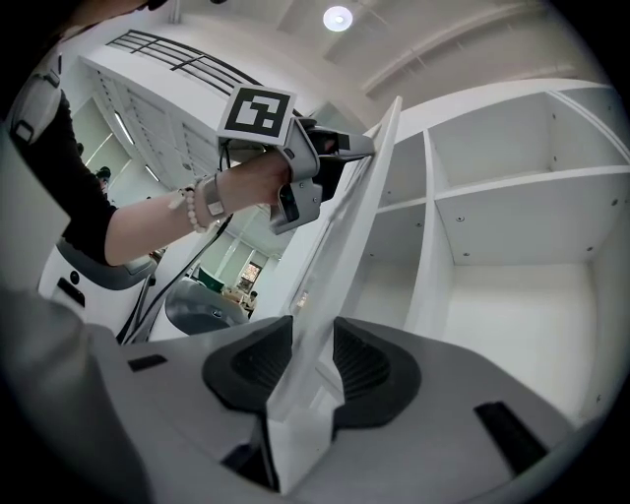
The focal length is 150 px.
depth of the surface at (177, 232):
14cm
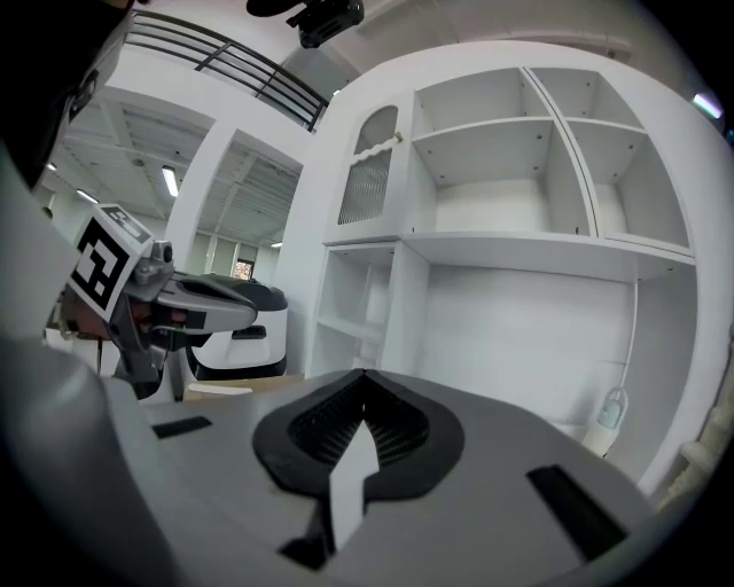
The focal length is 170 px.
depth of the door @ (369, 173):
49cm
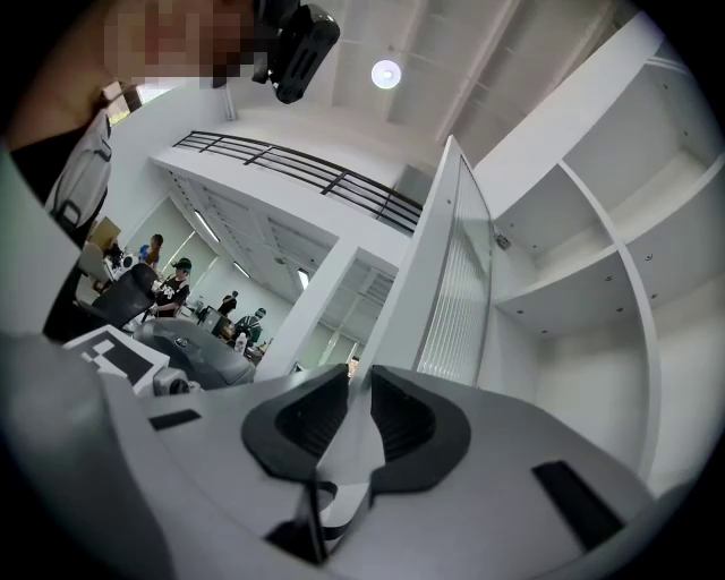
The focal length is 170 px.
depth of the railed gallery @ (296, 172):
227cm
